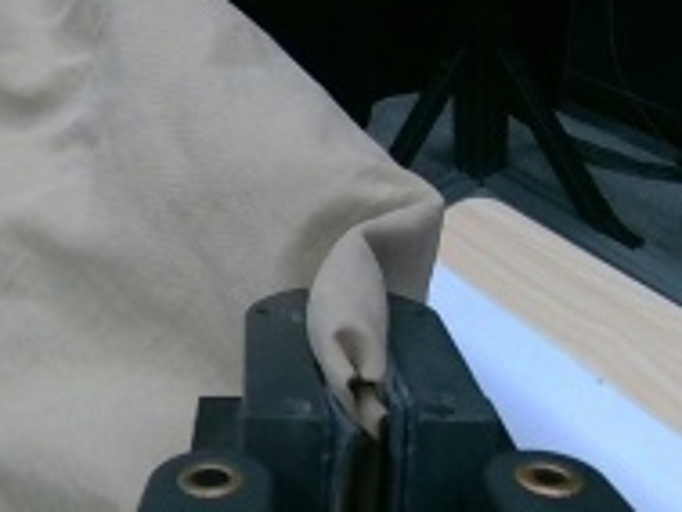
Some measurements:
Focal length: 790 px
Question: Judging from the image, how far is the point at (532, 347) from the point at (633, 189)?
(1) 5904 mm (2) 1229 mm (3) 3499 mm (4) 2074 mm
Answer: (2) 1229 mm

Question: Which is nearer to us in this shot, the point at (45, 456) or the point at (665, 232)?
(1) the point at (665, 232) (2) the point at (45, 456)
Answer: (2) the point at (45, 456)

Question: Give me the depth of the point at (319, 488).
(1) 75 mm (2) 123 mm
Answer: (1) 75 mm

Question: What's the distance from my viewpoint to the point at (470, 153)?
(1) 1657 mm (2) 2347 mm
Answer: (1) 1657 mm

Question: Which is farther from the spot the photo was taken from, the point at (193, 203) or the point at (532, 347)?
(1) the point at (193, 203) (2) the point at (532, 347)
Answer: (2) the point at (532, 347)

Question: How far is it from the point at (319, 488) over to the point at (193, 203)?
(1) 113 mm (2) 79 mm (3) 39 mm (4) 56 mm
Answer: (2) 79 mm

